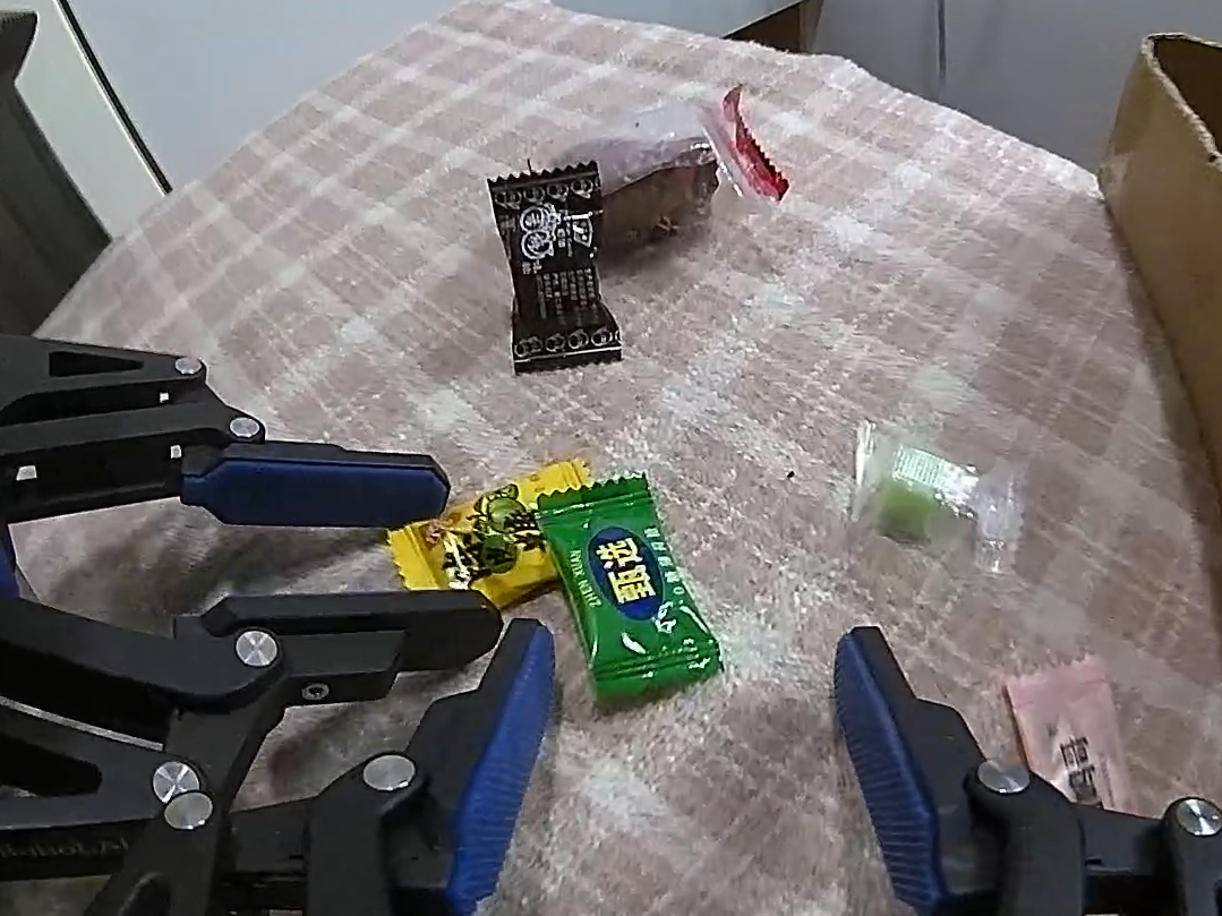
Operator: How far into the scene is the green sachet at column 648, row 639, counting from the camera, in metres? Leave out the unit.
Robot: 0.126
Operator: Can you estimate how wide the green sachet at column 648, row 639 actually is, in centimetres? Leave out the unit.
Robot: 2.2
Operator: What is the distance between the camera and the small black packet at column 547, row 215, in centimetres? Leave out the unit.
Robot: 16.2
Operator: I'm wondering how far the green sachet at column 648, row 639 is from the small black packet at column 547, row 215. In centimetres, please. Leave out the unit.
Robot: 10.4
